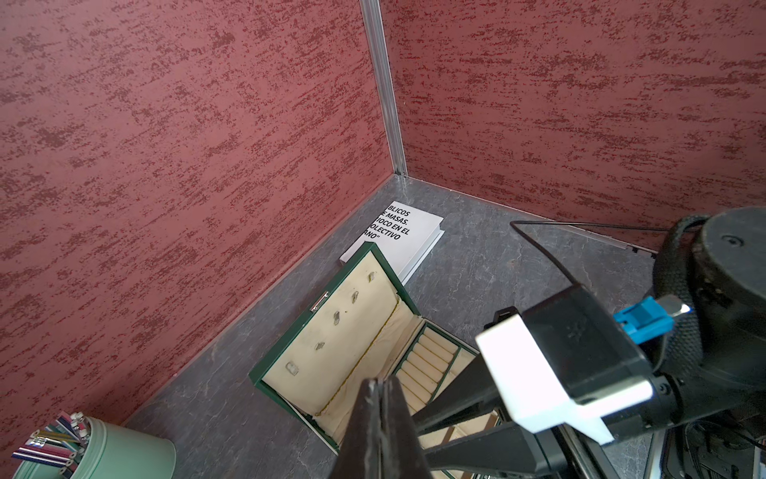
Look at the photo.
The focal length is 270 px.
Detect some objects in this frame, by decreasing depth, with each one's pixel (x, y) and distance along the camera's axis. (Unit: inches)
1. white book: [405, 234]; 25.5 in
2. green jewelry box: [364, 323]; 16.9 in
3. green cylindrical container: [112, 452]; 15.1 in

